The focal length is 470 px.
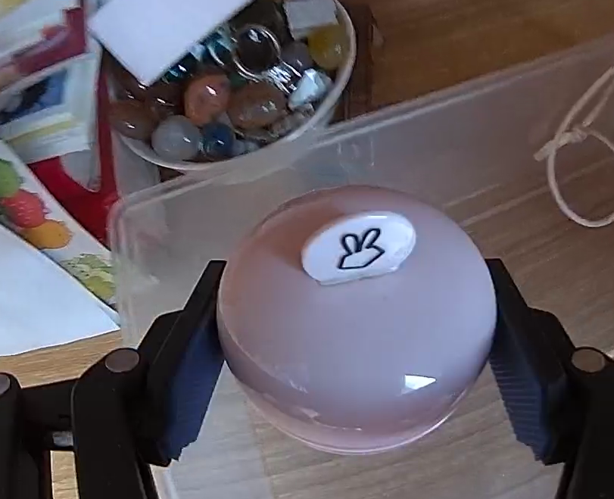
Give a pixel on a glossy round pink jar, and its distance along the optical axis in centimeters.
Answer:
(353,319), 8.0 centimeters

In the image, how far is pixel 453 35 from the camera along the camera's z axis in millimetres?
229

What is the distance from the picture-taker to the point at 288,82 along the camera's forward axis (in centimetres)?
16.1

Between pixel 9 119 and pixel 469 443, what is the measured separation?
18.9 centimetres

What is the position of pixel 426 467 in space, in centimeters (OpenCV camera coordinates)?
(4.1, 8.3, 15.6)

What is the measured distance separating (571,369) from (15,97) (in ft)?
0.531

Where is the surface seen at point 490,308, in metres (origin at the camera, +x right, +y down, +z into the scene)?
(0.036, 0.013, 0.088)

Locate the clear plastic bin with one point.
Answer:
[509, 109]

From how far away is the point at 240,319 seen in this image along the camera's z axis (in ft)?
0.285

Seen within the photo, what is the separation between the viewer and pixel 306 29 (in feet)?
0.553

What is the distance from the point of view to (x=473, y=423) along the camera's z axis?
0.158m

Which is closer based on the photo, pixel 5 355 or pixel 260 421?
pixel 260 421

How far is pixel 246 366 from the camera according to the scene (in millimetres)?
85

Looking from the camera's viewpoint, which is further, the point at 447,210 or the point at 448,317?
the point at 447,210

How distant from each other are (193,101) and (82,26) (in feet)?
0.168

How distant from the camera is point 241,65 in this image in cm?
15.6

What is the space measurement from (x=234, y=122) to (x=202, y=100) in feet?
0.046

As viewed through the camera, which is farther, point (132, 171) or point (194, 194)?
point (132, 171)

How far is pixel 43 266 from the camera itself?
0.150m
